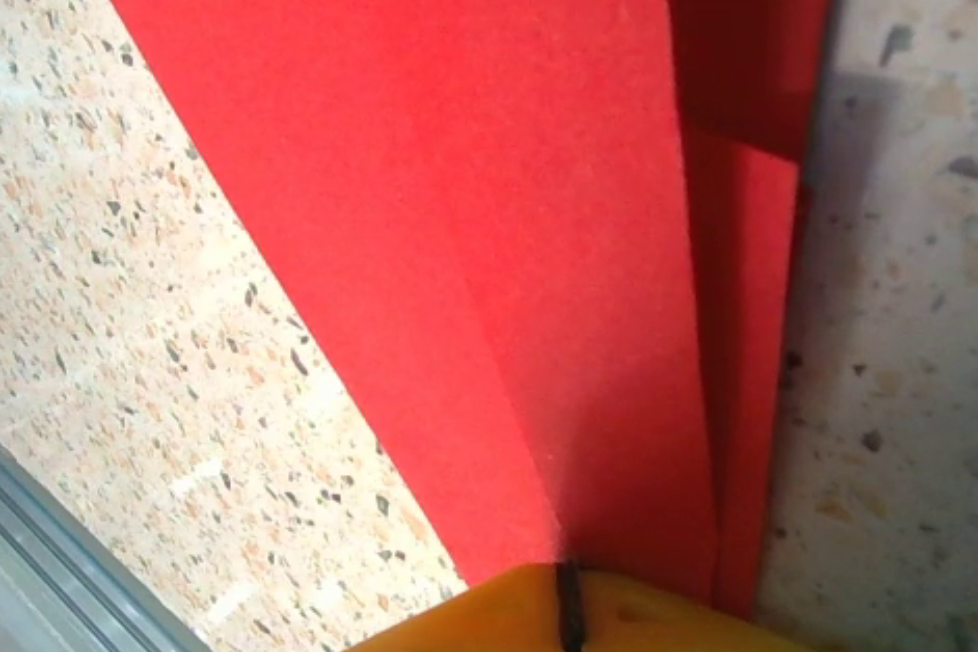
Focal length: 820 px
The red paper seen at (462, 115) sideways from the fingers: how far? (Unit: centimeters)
left 1.0
